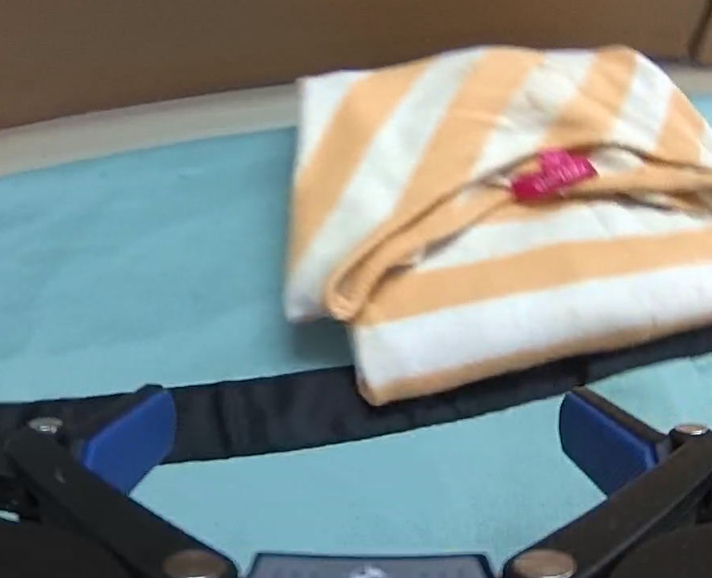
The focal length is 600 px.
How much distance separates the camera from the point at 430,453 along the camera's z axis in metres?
0.228

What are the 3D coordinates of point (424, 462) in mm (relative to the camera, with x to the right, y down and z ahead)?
(26, 68, 226)

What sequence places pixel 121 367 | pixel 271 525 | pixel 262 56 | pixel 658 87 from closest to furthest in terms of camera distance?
pixel 271 525, pixel 121 367, pixel 658 87, pixel 262 56

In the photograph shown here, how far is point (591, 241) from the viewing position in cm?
25.7

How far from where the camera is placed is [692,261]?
0.250 meters

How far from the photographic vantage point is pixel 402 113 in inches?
11.17

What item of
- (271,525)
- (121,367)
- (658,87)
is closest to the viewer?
(271,525)

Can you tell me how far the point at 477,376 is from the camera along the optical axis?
23.5cm

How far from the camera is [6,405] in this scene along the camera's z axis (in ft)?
0.781

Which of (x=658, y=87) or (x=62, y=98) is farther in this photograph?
(x=62, y=98)

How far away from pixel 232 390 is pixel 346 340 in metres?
0.054

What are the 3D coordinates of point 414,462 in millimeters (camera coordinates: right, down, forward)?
(22, 68, 226)

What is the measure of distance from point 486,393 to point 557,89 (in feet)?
0.529

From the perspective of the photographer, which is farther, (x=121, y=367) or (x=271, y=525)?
(x=121, y=367)

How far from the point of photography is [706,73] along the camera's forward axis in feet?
1.256

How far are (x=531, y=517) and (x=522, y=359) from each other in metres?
0.065

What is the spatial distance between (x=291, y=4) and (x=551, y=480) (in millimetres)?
292

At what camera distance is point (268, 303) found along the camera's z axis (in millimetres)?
271

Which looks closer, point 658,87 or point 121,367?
point 121,367

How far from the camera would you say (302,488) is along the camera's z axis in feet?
0.725

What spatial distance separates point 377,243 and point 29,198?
8.56 inches

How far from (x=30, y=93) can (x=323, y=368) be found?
0.917 ft

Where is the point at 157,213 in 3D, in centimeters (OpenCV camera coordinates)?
(-10.6, -3.9, 30.3)
